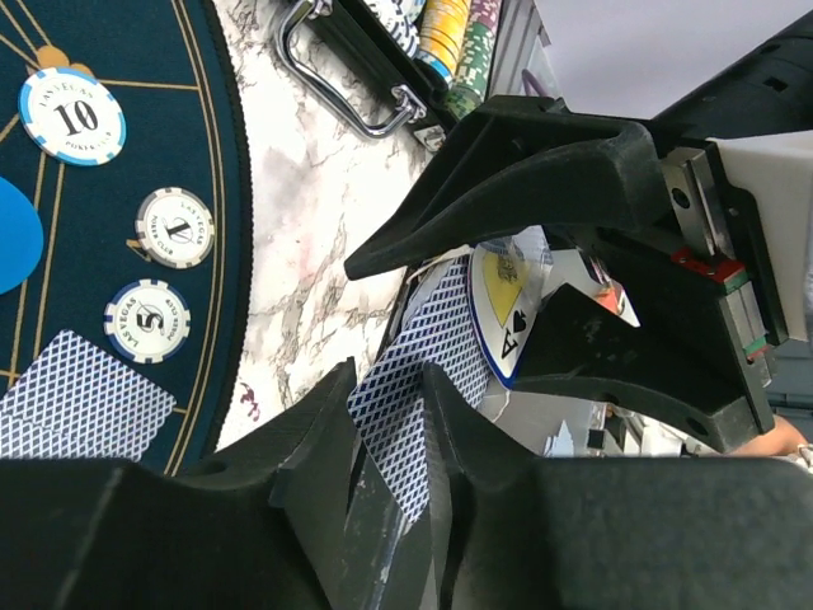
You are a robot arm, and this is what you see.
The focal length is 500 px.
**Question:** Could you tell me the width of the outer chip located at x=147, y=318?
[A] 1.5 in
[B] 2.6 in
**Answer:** A

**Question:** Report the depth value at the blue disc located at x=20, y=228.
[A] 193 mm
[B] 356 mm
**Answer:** A

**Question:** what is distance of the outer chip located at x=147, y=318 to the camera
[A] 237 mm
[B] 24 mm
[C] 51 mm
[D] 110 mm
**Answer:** A

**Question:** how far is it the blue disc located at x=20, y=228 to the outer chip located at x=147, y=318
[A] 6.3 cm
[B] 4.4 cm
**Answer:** A

